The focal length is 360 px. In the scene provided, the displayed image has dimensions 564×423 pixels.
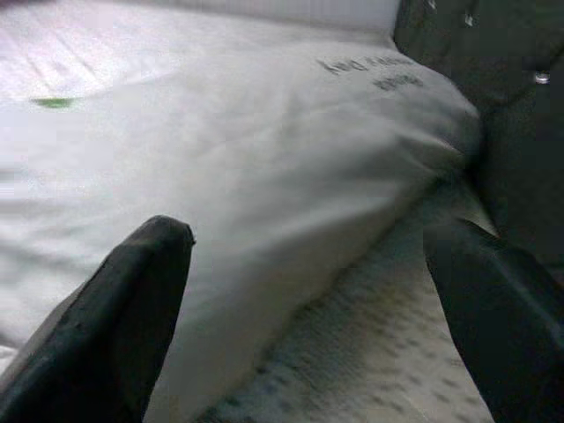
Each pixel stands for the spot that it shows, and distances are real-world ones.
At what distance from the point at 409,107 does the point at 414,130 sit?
0.03 meters

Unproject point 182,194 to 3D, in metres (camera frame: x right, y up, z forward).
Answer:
(-0.061, 0.009, 0.216)

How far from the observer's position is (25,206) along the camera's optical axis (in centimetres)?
22.4

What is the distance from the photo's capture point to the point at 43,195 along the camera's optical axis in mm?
224

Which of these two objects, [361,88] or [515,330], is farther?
[361,88]

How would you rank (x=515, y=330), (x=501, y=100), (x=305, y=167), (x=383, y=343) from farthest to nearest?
(x=501, y=100) > (x=383, y=343) > (x=305, y=167) > (x=515, y=330)

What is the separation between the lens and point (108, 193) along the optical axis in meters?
0.21

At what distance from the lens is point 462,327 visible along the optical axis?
0.277ft

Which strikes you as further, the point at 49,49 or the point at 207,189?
the point at 49,49

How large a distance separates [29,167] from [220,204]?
0.451ft

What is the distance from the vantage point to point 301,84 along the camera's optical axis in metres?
0.33

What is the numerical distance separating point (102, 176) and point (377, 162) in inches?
8.51

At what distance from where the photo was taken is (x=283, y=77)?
0.33 m

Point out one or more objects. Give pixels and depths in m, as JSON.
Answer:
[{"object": "pillow", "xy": [264, 177], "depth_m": 0.244}]

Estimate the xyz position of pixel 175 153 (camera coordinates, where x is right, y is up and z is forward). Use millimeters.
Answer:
(-72, 37, 240)

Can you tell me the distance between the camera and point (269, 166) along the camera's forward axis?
0.25 m

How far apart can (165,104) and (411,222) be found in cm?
30.9

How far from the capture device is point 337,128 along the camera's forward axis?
0.31 m
